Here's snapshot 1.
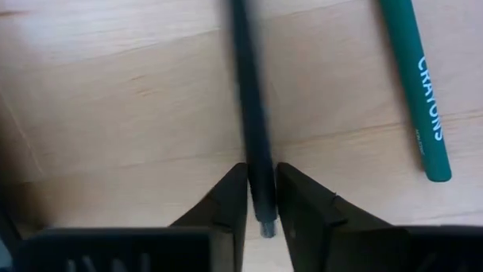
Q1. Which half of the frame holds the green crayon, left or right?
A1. right

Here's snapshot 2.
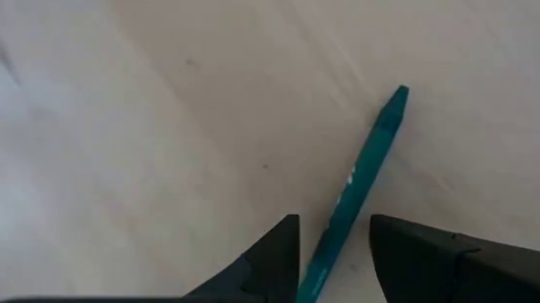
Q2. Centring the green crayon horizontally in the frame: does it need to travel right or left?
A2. left

